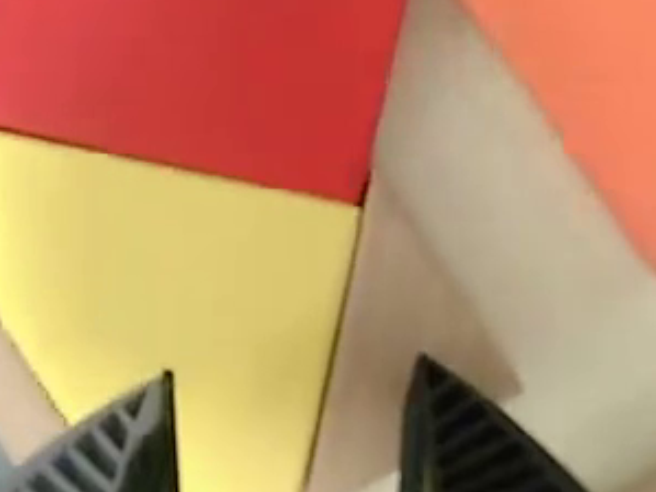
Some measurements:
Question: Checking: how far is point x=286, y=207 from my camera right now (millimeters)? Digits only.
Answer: 134

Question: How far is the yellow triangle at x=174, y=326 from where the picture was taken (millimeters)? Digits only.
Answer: 138

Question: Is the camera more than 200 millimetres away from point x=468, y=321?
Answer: No

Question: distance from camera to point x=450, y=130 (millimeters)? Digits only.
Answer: 138

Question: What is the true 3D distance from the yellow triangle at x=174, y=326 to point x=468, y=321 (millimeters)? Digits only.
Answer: 41

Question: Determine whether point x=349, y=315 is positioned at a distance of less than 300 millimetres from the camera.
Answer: Yes

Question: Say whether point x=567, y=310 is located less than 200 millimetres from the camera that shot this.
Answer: Yes

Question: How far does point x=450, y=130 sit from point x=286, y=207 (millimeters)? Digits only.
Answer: 25

